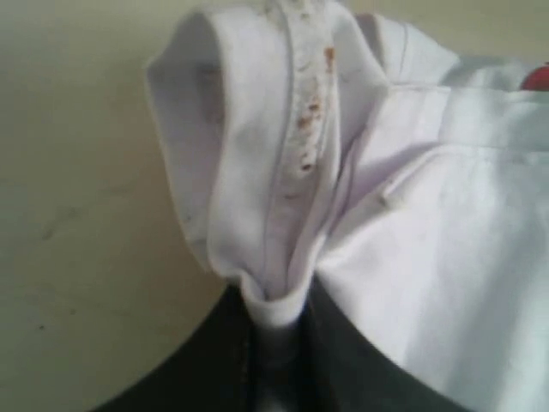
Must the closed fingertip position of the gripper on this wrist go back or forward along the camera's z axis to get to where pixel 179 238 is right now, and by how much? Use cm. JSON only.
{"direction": "forward", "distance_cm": 6.1}

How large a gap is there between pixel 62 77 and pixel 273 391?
0.505ft

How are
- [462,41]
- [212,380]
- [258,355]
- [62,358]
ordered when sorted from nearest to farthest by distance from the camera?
[212,380]
[258,355]
[62,358]
[462,41]

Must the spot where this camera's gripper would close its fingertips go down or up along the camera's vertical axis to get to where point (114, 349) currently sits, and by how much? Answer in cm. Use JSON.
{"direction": "down", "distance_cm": 3.2}

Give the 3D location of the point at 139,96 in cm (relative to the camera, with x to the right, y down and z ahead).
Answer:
(-5.9, -4.0, 18.7)

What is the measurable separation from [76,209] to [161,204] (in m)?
0.033

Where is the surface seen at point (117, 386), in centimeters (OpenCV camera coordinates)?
(-6.1, 7.8, 16.7)

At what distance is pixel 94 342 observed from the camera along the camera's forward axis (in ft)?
0.549

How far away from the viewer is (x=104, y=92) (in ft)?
0.604

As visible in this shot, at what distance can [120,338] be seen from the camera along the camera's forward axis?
0.169m

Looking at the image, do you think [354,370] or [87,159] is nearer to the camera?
[354,370]

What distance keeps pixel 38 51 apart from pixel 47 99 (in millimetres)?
22

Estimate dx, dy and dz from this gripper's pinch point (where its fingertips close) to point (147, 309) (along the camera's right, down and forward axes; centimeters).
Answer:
(-5.3, 1.8, 5.4)

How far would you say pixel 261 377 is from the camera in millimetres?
97

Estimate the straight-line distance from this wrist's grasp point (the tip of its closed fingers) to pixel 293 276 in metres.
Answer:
0.023

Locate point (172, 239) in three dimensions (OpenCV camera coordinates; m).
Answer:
(-0.043, 0.022, 0.180)

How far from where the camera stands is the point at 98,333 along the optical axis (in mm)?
168

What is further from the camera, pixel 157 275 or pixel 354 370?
pixel 157 275

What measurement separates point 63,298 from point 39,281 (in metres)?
0.011

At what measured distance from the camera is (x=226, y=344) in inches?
3.08

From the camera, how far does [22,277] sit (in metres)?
0.166

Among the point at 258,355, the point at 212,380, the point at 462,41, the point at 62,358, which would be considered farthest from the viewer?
the point at 462,41

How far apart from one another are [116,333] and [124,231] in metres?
0.040

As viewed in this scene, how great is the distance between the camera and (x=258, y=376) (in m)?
0.098

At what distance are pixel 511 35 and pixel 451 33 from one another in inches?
1.50

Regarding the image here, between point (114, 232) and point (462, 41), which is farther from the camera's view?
point (462, 41)

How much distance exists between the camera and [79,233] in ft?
0.566
